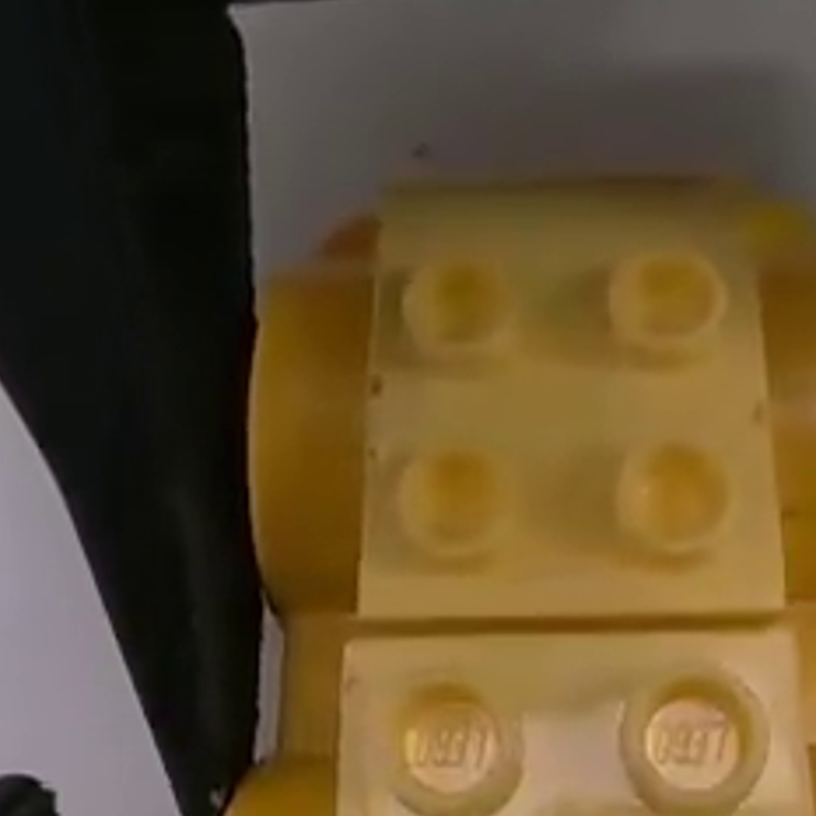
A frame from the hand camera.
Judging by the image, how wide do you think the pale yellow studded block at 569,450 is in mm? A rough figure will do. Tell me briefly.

31 mm or so.

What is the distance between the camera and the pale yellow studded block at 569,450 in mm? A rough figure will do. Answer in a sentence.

It's about 105 mm away.

